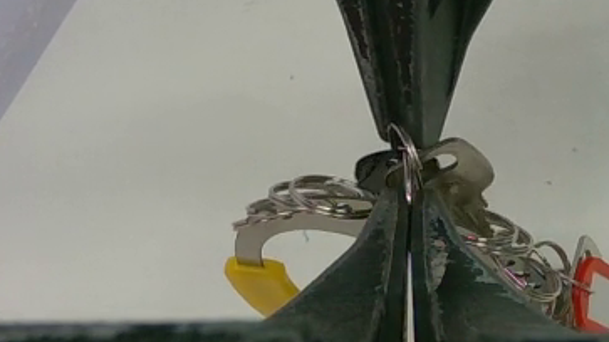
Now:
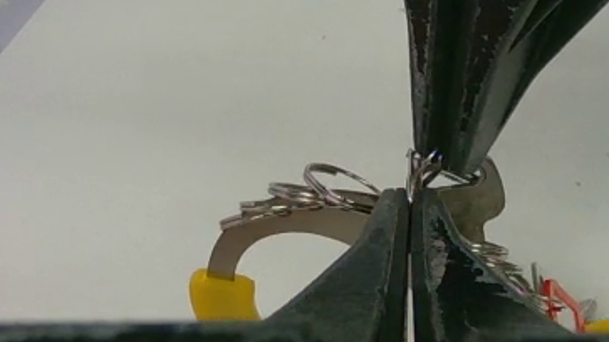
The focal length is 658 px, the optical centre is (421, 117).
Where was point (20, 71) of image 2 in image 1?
[8, 154]
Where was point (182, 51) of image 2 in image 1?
[159, 111]
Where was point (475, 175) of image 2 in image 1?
moved
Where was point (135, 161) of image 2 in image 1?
[126, 226]
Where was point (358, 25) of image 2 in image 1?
[323, 61]
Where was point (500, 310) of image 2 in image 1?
on the gripper
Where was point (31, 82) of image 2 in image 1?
[19, 164]
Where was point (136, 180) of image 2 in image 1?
[129, 244]
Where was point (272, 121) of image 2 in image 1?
[252, 166]
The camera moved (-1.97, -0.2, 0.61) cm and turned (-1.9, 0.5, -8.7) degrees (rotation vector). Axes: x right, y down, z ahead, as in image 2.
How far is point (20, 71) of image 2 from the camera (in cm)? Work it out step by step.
Same point in image 1: (8, 154)
Lens distortion: small
With the camera's turn undone = (8, 154) rotated by (1.9, -0.5, 8.7) degrees = (1, 69)
Parallax in x = 1 − 20 = -19 px
Pixels from centre = 1 − 421 = -420 px
Depth = (focal length × move right − pixels from centre × move ahead) ÷ parallax = (658 × (-1.97) − (-420) × 0.61) ÷ (-19) = (-1296.26 − (-256.2)) ÷ (-19) = -1040.06 ÷ (-19) = 54.7 cm
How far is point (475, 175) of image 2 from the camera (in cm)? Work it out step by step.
Same point in image 1: it moved, so can't triangulate
Estimated depth ≈ 16.0 cm
